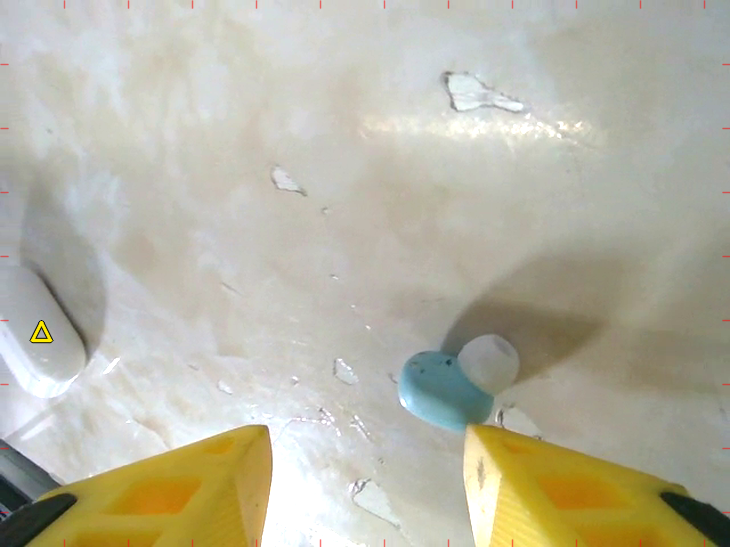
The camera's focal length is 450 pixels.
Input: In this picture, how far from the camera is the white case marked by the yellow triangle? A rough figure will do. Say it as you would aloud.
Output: nineteen centimetres
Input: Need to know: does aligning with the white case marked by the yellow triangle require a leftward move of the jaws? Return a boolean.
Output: true
